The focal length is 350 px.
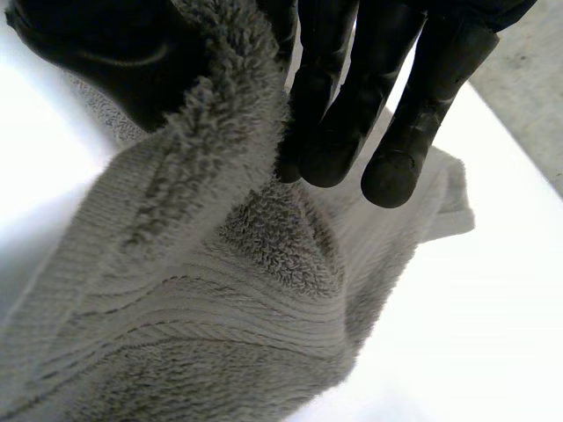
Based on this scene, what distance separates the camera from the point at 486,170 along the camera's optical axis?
458 mm

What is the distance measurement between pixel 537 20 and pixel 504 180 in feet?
0.851

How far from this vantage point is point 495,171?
0.472 meters

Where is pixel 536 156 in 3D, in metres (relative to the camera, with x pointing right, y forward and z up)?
(0.427, 0.569, 0.085)

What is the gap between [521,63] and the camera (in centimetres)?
54.4

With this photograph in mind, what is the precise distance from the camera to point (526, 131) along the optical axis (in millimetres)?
567

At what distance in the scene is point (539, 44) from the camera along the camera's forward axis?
52.2cm

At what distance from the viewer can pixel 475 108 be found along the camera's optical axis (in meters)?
0.553

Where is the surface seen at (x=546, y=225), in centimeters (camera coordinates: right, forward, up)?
(36.7, 47.0, -2.4)

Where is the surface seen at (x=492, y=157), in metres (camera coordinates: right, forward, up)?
(0.306, 0.492, 0.072)

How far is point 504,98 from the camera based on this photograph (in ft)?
1.880

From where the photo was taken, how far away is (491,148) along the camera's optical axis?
20.02 inches

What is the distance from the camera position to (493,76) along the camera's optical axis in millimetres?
573
